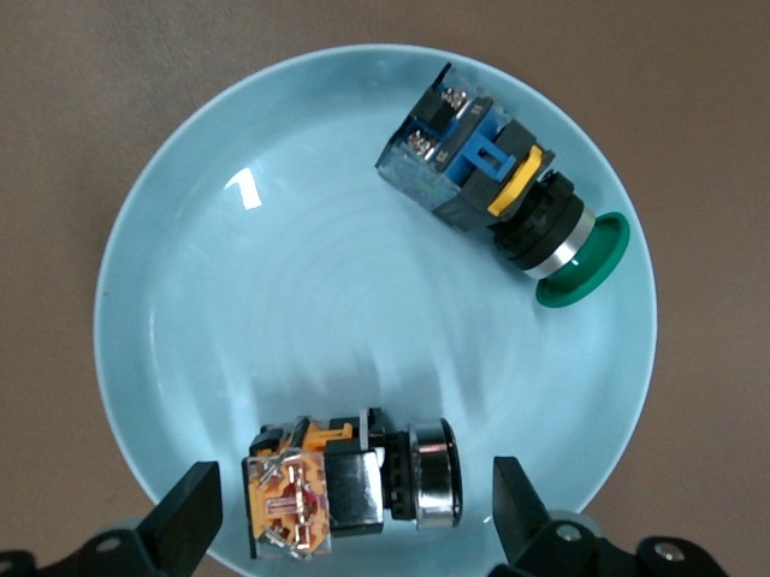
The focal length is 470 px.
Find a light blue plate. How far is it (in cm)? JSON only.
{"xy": [277, 287], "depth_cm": 16.3}
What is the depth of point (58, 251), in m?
0.155
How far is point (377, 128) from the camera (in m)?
0.161
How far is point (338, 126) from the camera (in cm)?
15.9
